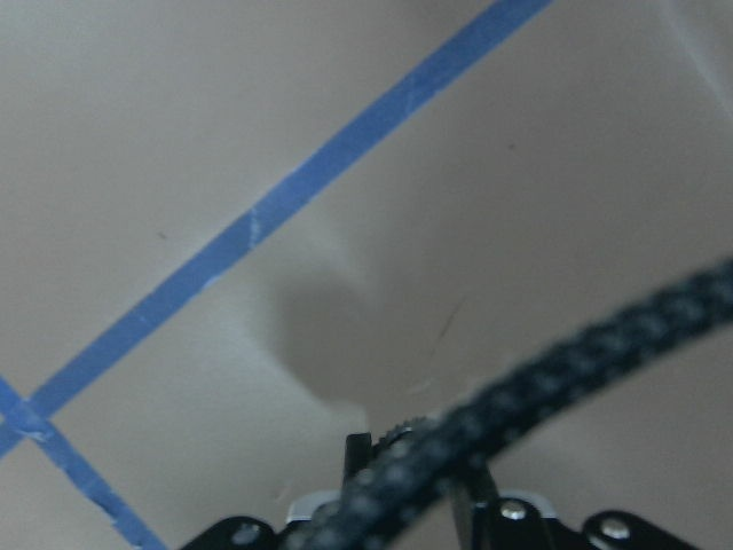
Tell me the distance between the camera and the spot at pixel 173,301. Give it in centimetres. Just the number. 16.9
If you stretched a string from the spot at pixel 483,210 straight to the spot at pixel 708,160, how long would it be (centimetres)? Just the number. 6.7
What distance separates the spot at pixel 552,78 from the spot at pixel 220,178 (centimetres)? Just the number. 10.3
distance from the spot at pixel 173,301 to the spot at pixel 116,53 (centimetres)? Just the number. 7.6
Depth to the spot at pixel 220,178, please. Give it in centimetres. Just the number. 16.2
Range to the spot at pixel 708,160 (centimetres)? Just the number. 15.7
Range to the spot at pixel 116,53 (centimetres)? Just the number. 15.7
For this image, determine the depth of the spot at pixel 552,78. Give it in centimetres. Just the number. 15.4
